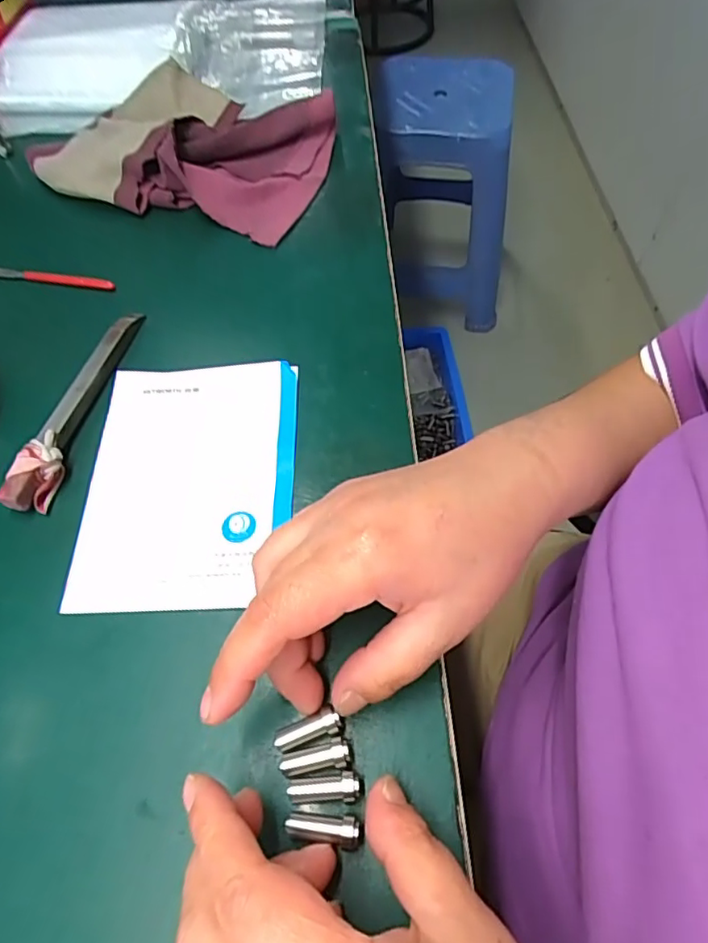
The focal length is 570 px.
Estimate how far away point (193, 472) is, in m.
0.29
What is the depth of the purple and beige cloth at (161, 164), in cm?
42.2
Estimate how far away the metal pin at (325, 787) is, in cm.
21.4
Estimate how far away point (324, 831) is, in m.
0.20
